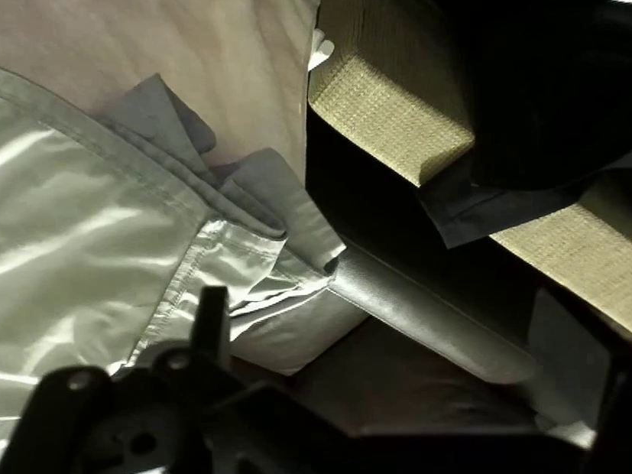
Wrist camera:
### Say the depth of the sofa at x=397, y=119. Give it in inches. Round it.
Estimated at 26 inches.

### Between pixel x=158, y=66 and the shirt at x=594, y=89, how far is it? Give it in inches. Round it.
It's about 21 inches.

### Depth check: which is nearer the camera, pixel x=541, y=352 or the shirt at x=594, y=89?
Closer: pixel x=541, y=352

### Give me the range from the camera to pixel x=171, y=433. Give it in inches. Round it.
That's 4 inches.

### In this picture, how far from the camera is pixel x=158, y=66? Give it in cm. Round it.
About 39 centimeters from the camera.

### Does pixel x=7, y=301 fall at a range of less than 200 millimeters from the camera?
no

